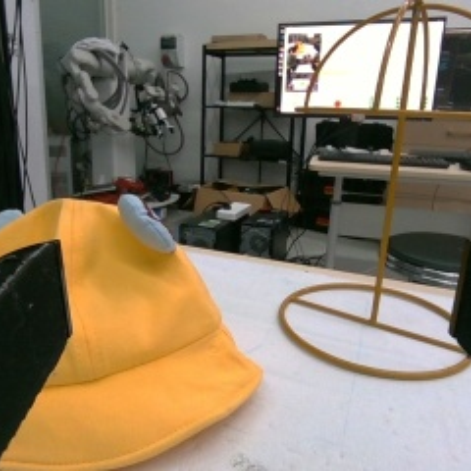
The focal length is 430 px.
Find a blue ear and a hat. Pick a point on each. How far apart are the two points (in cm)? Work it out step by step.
Blue ear: pixel (140, 220), depth ≈ 24.6 cm
Hat: pixel (154, 375), depth ≈ 23.4 cm
Gap in the image plane ≈ 8.6 cm
Depth gap = 24.6 - 23.4 = 1.2 cm
Total distance = sqrt(gap in the image plane^2 + depth gap^2) = sqrt(8.6^2 + 1.2^2) = 8.7 cm
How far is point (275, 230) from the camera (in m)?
1.85
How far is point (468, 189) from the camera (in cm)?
206.1
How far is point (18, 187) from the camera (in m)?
1.46
